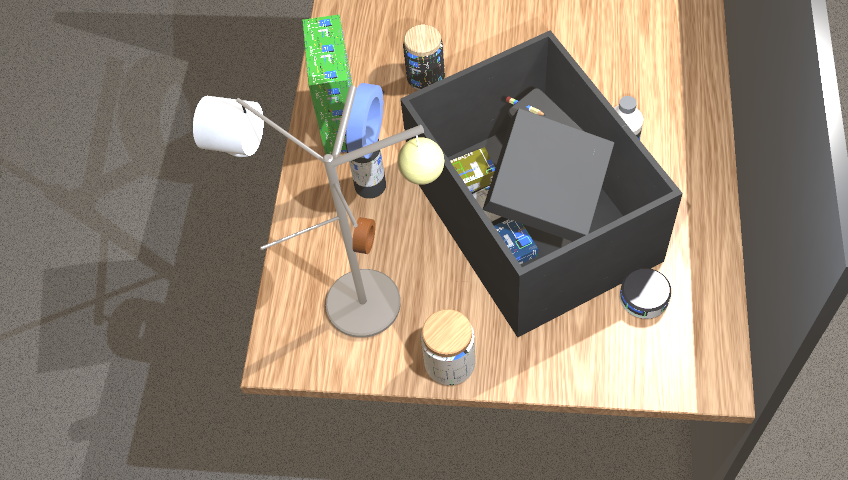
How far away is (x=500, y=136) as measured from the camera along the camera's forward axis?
79.22 inches

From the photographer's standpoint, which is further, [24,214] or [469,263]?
[24,214]

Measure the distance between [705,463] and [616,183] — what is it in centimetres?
65.5

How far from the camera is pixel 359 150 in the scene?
145.3 centimetres

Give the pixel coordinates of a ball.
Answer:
[420, 161]

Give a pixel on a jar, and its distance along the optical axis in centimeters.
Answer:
[423,56], 199.6 centimeters

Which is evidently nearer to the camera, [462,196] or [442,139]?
[462,196]

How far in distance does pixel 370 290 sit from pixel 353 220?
0.434 meters

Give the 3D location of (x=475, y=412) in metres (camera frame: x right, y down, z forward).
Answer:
(0.117, 0.392, 2.385)

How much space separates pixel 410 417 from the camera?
2389 mm

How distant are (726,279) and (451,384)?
1.697 ft

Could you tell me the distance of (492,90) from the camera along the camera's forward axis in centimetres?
189.5

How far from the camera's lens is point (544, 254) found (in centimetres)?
187.3

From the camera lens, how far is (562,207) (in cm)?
170.7

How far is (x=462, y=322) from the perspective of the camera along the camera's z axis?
66.13 inches

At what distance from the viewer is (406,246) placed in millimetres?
1903

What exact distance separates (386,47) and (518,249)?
56.4cm

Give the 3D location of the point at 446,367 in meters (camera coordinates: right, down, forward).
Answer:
(0.036, 0.206, 1.691)

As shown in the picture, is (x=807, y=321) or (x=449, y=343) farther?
(x=449, y=343)
